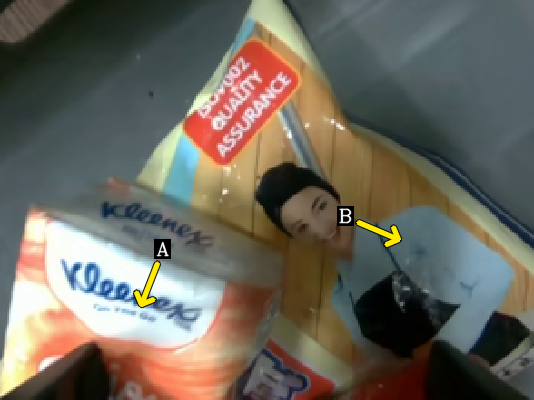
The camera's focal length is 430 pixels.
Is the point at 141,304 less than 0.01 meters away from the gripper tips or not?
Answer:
no
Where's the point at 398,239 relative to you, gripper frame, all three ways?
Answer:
The move is 0.033 meters right, 0.021 meters up and 0.019 meters forward.
